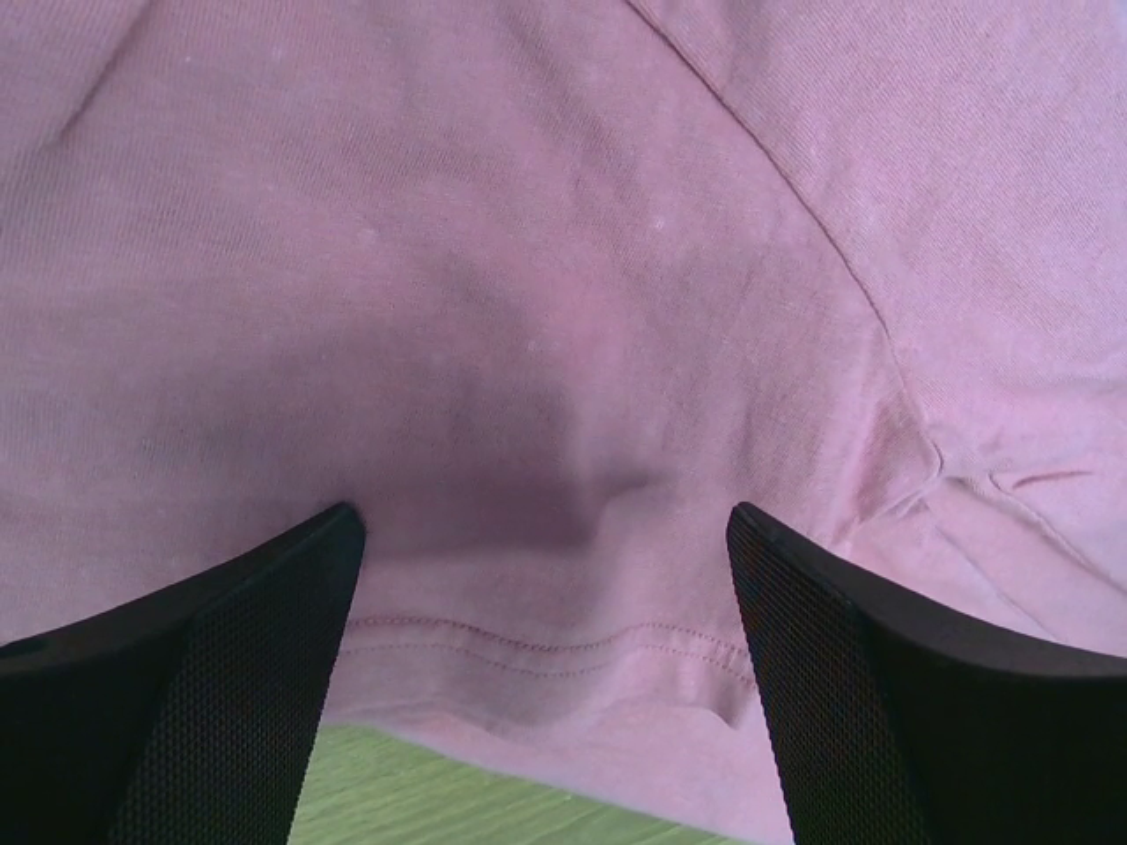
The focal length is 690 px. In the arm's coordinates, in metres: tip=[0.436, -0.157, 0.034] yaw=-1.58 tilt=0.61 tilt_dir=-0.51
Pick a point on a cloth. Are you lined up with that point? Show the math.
Cloth: pixel (546, 282)
Where the gripper would land if lowered straight down: (515, 481)
Error right in the image ≈ 0.009 m
Error up in the image ≈ 0.047 m
Image right, in the arm's axes = (cos(yaw), sin(yaw)) = (cos(-1.58), sin(-1.58)) = (-0.009, -1.000)
Image up, in the arm's axes = (-sin(yaw), cos(yaw)) = (1.000, -0.009)
Move = error right * image right + error up * image up = 0.009 * (-0.009, -1.000) + 0.047 * (1.000, -0.009) = (0.047, -0.009) m
Goal = tip + move = (0.436, -0.157) + (0.047, -0.009) = (0.483, -0.166) m
Length of the move = sqrt(0.047^2 + (-0.009)^2) = 0.048 m
Lined up (within 0.02 m)? 0.048 >= 0.02, so no
